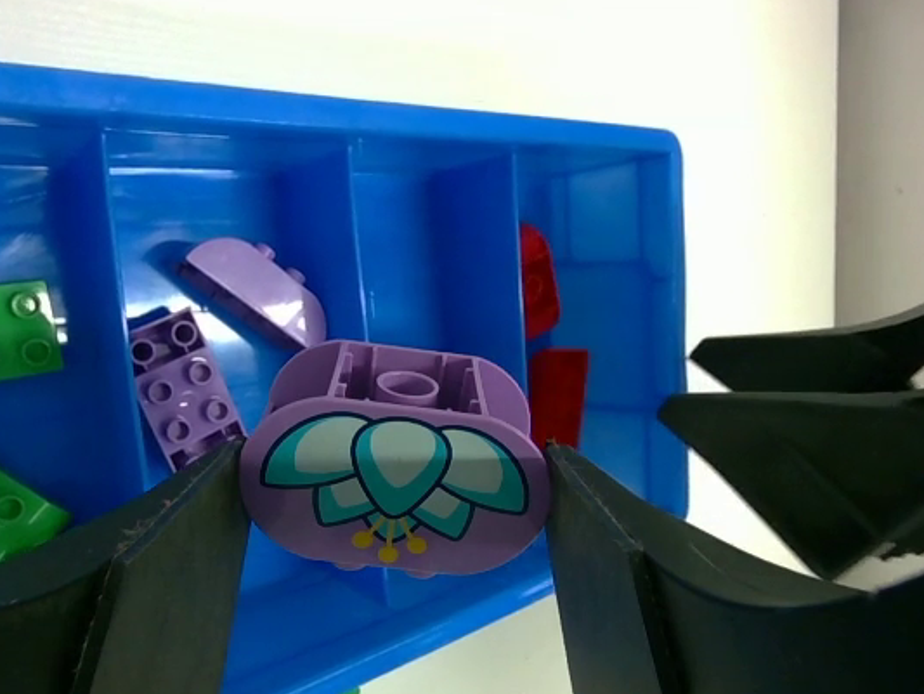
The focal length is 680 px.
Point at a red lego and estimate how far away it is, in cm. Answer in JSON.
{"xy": [538, 276], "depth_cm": 35.0}
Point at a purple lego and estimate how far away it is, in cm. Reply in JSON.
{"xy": [238, 273], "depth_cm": 24.8}
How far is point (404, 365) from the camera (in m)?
0.16
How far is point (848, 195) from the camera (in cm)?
63.1
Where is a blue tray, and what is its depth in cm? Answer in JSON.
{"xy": [77, 181], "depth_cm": 21.3}
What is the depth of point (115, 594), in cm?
8.2
